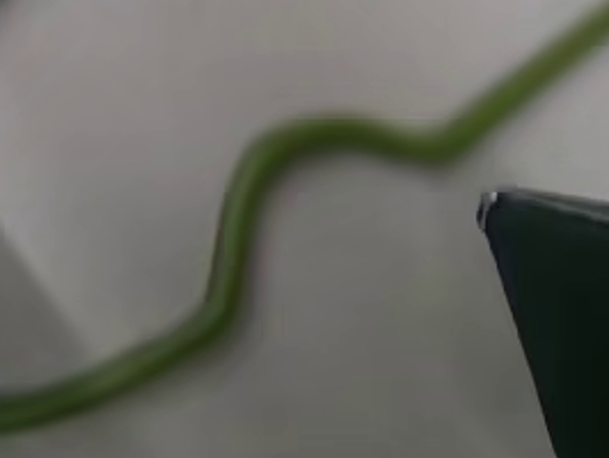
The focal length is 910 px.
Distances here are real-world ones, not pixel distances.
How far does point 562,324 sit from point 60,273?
0.190 feet

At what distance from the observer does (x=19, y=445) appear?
0.351ft

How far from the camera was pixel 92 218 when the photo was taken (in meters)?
0.114

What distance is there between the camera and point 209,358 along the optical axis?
0.114m

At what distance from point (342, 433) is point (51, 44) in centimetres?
6.3

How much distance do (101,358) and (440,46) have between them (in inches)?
2.47

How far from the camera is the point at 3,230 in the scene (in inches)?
4.37

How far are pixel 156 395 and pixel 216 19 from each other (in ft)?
0.167

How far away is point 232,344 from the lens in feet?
0.378

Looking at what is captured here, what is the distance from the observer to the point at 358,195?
0.122 metres

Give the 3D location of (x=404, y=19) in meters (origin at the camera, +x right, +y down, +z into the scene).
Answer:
(0.014, -0.029, 0.128)

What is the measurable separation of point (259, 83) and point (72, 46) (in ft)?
0.085

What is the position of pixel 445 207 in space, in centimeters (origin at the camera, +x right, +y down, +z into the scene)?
(1.8, -0.3, 12.4)

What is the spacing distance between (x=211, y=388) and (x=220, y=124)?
0.034 metres

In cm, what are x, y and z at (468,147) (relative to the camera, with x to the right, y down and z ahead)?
(2.2, -1.1, 12.7)

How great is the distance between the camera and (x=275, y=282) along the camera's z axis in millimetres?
118

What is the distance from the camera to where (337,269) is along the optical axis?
0.392 feet

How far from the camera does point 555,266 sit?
0.308ft
